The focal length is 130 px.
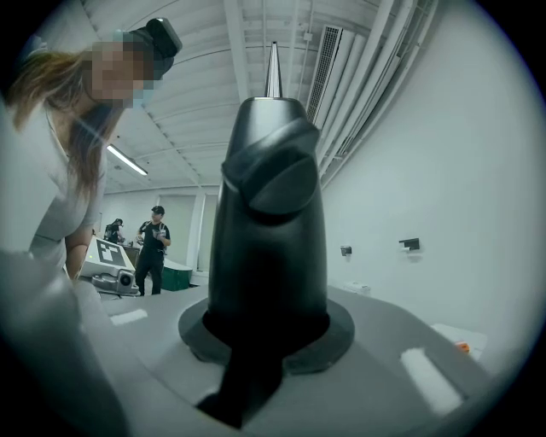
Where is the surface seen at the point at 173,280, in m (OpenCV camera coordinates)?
(-2.026, 1.333, 2.073)

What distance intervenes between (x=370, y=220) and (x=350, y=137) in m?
1.187

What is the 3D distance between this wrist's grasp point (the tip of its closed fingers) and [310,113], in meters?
1.829

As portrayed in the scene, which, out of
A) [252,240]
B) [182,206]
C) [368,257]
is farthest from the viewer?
[182,206]

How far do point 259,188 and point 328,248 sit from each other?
2802mm

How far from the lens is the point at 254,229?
0.071m

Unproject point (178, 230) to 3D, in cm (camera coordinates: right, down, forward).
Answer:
(-250.4, 39.1, 296.7)

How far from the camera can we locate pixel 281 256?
0.232 feet

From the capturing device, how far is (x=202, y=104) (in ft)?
4.093

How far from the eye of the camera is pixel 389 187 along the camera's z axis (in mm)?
1063

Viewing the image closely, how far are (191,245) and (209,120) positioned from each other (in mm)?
2715

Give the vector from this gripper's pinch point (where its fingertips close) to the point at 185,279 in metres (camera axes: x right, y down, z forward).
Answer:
(-1.891, 1.348, 2.204)

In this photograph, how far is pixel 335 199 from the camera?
231.8 centimetres

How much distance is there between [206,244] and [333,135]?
3.437 metres

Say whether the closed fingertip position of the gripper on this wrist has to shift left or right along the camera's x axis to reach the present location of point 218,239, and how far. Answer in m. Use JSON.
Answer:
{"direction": "left", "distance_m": 0.026}

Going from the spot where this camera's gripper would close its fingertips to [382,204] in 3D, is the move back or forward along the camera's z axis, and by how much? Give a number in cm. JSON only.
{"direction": "forward", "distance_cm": 107.0}

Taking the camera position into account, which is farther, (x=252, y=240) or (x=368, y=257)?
(x=368, y=257)

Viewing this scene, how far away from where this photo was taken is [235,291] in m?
0.069

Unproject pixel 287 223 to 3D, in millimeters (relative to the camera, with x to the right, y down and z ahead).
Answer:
(8, 4, 72)

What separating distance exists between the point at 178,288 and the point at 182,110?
10.501 ft

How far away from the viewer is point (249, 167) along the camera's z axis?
71 millimetres

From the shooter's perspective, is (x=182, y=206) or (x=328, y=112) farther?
(x=182, y=206)

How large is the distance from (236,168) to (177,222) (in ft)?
12.804

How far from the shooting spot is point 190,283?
2.525m

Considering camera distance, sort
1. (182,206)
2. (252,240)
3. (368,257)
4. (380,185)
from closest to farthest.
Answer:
(252,240) → (380,185) → (368,257) → (182,206)

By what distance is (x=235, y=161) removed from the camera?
0.073 m
